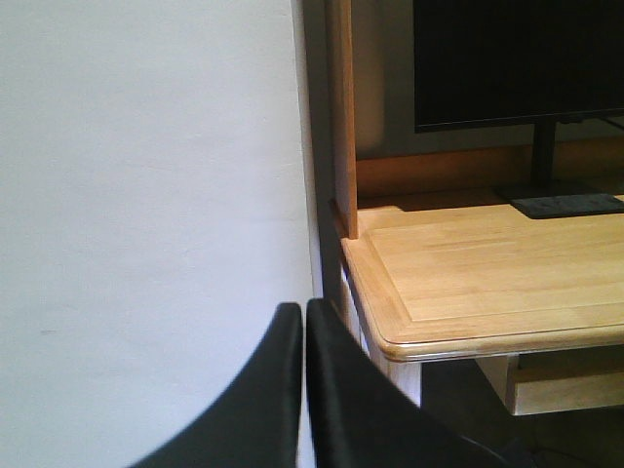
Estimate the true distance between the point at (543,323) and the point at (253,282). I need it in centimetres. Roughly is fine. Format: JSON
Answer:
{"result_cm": 45}
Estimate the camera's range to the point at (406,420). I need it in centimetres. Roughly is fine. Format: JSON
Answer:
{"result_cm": 7}
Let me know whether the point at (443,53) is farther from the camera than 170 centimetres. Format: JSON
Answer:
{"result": false}
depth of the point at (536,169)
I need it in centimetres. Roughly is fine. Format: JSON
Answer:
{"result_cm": 94}
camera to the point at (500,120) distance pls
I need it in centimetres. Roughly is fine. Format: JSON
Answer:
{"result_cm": 81}
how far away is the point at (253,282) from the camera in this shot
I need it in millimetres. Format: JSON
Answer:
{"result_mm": 816}
